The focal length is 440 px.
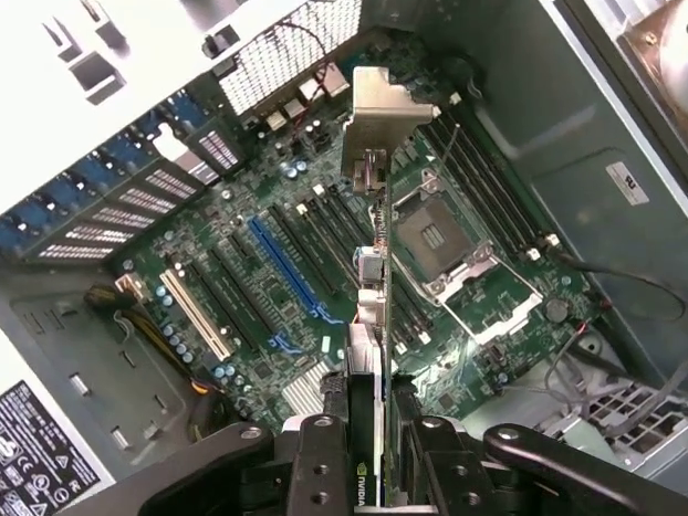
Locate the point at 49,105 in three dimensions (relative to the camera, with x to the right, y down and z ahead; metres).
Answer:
(-0.254, -0.131, 0.372)

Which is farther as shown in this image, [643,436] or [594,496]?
[643,436]

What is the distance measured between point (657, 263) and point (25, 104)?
509 millimetres

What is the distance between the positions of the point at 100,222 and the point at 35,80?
187 millimetres

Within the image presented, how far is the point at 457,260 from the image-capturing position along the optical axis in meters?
0.37

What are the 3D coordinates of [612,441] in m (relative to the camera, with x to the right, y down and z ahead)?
(0.201, 0.138, 0.321)

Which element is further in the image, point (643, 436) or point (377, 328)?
point (643, 436)

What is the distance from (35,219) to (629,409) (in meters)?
0.45

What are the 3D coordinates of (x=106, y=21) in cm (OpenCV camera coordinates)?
(-19.1, -19.1, 34.9)

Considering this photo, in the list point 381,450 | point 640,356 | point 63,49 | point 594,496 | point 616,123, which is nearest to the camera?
point 594,496

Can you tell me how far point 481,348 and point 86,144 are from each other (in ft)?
1.05

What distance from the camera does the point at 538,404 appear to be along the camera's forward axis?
1.264ft

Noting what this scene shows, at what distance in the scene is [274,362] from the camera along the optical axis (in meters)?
0.36

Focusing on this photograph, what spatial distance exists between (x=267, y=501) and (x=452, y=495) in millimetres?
43

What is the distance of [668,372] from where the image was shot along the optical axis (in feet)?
1.19

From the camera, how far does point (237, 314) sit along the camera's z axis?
0.36m

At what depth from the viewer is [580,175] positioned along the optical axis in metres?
0.31

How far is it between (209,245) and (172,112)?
0.14m

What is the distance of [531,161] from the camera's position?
349 mm

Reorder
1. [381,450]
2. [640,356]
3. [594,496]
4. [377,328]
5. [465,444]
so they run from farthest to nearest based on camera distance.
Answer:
[640,356]
[377,328]
[381,450]
[465,444]
[594,496]

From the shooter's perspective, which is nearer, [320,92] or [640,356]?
[320,92]

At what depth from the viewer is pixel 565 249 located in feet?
1.23

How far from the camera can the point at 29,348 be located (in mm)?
226
